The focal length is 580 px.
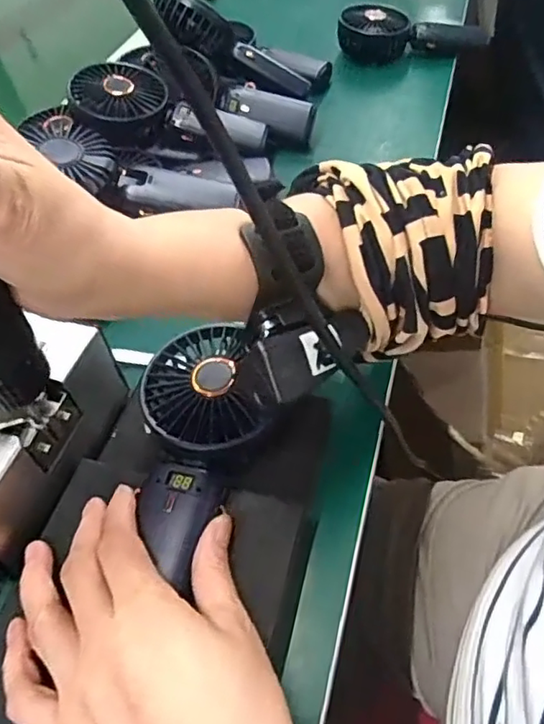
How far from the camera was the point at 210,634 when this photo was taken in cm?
26.4

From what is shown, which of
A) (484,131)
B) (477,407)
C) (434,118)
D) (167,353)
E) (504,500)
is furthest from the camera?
(484,131)

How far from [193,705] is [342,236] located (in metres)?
0.203

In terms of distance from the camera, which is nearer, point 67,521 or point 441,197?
point 441,197

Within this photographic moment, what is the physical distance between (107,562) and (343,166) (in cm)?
22.2

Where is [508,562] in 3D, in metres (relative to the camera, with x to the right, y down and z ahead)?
(0.172, 0.140, 0.432)

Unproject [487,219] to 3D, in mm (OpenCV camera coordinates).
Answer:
(119, -79, 300)

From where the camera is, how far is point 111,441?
1.269ft

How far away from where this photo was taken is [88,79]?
0.519 m

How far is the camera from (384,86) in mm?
621

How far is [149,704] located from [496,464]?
0.502 m

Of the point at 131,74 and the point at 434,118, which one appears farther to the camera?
the point at 434,118

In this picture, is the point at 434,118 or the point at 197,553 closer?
the point at 197,553

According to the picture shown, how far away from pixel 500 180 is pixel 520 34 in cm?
75.0

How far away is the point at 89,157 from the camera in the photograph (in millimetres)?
445

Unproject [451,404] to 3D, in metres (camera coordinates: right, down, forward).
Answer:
(0.214, 0.046, 0.683)

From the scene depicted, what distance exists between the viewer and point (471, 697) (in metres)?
0.391

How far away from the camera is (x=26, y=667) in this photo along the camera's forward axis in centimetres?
28.8

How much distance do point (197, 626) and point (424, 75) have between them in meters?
0.611

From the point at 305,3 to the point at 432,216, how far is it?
0.740 metres

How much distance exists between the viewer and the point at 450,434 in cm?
68.3

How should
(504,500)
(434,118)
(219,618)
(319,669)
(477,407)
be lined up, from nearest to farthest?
1. (219,618)
2. (319,669)
3. (504,500)
4. (434,118)
5. (477,407)

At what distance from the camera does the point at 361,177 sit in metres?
0.289
